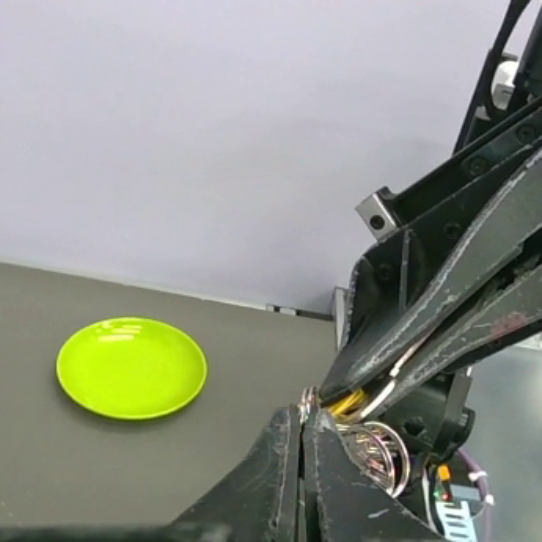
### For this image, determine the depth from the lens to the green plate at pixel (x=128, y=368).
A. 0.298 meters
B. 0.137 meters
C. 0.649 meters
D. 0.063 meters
C.

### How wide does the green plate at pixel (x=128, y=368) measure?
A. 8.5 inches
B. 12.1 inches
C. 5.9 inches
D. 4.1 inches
C.

